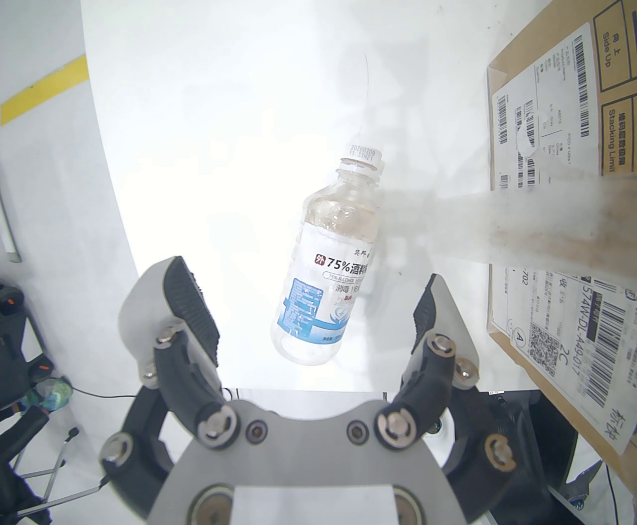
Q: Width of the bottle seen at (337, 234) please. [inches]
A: Just about 2.3 inches.
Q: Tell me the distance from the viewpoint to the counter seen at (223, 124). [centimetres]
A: I'd estimate 21.8 centimetres.
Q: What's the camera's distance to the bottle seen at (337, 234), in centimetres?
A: The camera is 16.6 centimetres from the bottle seen at (337, 234).
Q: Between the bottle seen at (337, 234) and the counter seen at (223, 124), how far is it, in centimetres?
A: Approximately 15.8 centimetres.
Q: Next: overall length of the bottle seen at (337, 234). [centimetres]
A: Approximately 17.4 centimetres.
